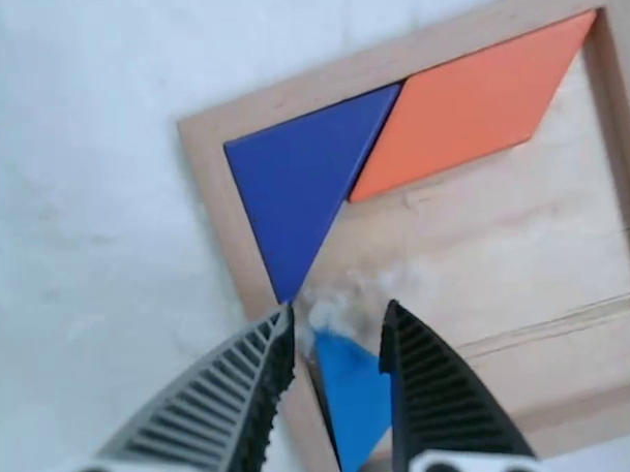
**Question:** How do point [468, 249] and point [229, 432] compare, which is closer to the camera?
**Answer:** Point [229, 432].

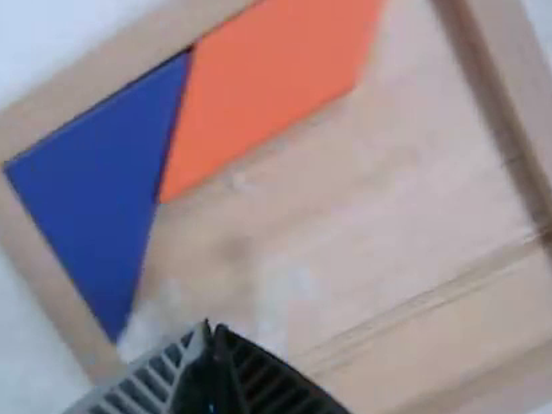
**Question:** How do point [519, 69] and point [140, 386] compare, which is closer to the camera?
**Answer:** Point [140, 386].

